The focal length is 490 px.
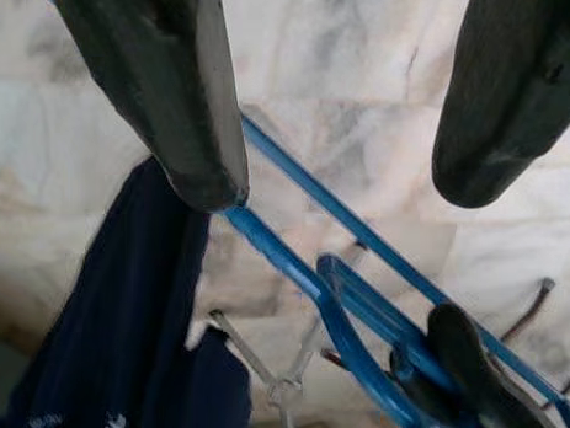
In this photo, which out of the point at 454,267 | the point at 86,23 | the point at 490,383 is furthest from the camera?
the point at 454,267

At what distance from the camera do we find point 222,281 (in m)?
1.11

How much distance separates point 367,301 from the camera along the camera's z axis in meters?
0.19

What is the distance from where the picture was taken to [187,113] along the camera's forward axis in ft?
0.22

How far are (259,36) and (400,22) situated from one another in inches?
8.74

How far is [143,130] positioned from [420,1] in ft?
2.57

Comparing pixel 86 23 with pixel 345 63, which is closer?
pixel 86 23

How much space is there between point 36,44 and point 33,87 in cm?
7.6

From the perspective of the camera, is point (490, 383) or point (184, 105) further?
point (490, 383)

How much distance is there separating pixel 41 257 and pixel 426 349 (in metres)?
1.05

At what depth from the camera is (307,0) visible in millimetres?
752

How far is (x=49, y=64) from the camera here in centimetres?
83.1

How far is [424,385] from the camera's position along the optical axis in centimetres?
19.3

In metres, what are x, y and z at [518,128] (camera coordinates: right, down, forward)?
(0.034, -0.013, 0.071)

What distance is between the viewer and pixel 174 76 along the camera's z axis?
0.06 metres

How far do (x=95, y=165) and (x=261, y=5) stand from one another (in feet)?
1.41

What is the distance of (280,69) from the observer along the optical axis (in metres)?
0.82

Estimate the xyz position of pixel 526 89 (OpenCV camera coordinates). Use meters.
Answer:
(0.033, -0.017, 0.066)

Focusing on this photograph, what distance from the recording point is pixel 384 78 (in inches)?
32.59

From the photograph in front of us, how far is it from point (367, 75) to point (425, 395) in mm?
706

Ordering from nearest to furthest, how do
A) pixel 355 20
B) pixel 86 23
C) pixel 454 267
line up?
pixel 86 23
pixel 355 20
pixel 454 267

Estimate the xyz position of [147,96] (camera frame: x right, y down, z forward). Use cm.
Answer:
(-1.8, -1.5, 6.5)

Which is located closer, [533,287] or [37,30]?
[37,30]
